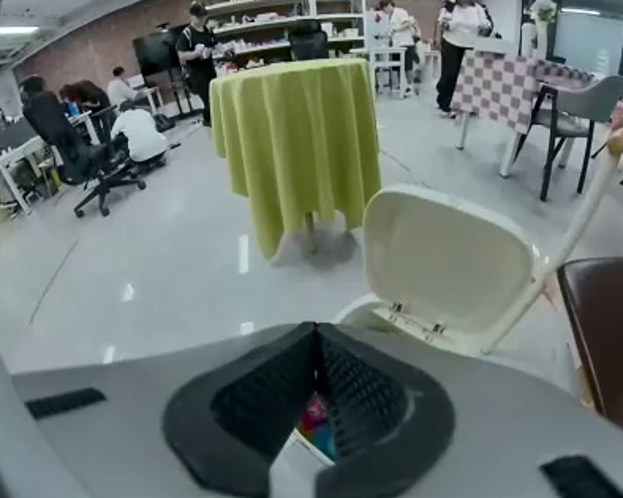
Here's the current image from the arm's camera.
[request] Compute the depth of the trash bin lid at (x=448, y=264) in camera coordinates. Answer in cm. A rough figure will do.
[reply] Its depth is about 28 centimeters.
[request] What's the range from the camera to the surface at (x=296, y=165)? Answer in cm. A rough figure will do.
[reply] The surface at (x=296, y=165) sits about 73 centimeters away.
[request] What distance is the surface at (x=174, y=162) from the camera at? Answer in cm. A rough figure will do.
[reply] Close to 217 centimeters.
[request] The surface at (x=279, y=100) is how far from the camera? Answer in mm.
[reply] Approximately 598 millimeters.
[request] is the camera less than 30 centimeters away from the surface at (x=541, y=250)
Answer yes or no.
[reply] no
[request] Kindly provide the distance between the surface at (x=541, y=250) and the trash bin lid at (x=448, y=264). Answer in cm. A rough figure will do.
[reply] That's roughly 103 centimeters.
